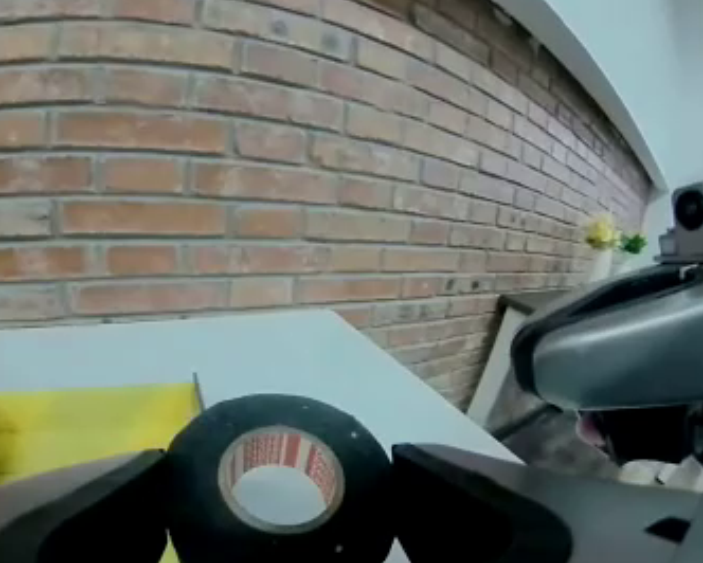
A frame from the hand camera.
I'd like the distance from the camera to the yellow box @ 64,430. [cm] Use a full sentence. Answer: In camera coordinates, the yellow box @ 64,430 has a depth of 18.1 centimeters.
What's the distance from my viewpoint to the point at 89,138 in cm? Use a full sentence. Answer: The distance between the camera and the point at 89,138 comes out to 29.7 centimeters.
Compare the point at 51,123 with the point at 449,138: which one is closer to the camera? Use a full sentence. Answer: Of the point at 449,138 and the point at 51,123, the one nearer the lens is the point at 51,123.
Check: the point at 138,106 nearer than 20 centimeters to camera? Answer: no
